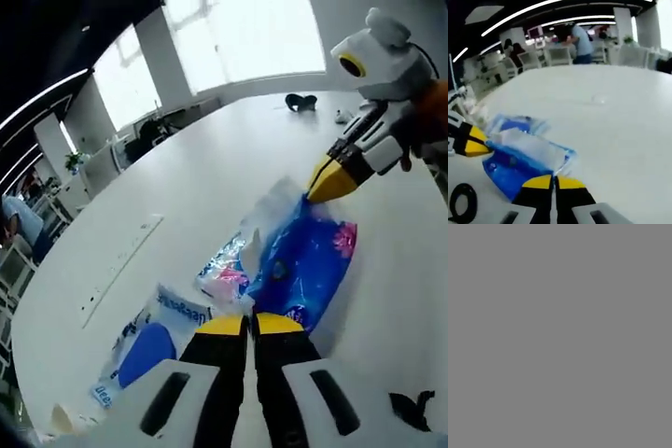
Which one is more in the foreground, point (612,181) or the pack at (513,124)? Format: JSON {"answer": "point (612,181)"}
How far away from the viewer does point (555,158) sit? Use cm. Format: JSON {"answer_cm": 12.4}
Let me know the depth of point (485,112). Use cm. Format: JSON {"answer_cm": 36.6}
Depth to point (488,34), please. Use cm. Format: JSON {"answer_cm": 402.2}
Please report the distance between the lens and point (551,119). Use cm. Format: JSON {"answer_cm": 36.4}
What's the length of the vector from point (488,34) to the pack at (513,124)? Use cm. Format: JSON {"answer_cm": 613.7}
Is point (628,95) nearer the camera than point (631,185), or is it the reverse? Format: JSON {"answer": "point (631,185)"}
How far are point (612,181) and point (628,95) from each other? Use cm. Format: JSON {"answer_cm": 34.2}
